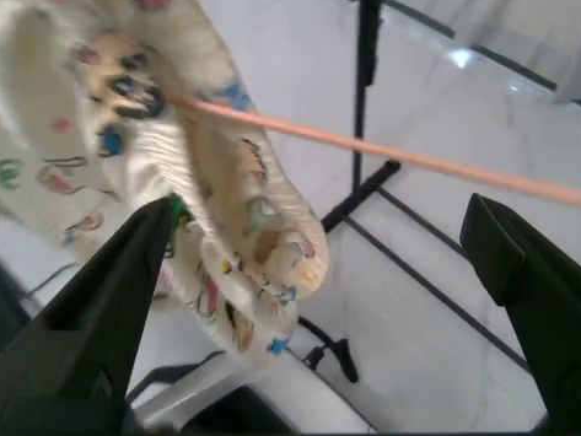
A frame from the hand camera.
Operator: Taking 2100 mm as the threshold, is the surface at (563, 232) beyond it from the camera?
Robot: no
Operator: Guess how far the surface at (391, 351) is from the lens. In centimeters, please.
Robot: 98.9 cm
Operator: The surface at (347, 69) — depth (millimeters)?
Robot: 1500 mm
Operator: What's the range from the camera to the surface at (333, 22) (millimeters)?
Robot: 1639 mm
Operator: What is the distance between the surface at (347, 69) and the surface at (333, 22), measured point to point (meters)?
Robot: 0.286 m
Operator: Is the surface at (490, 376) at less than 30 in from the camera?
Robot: no
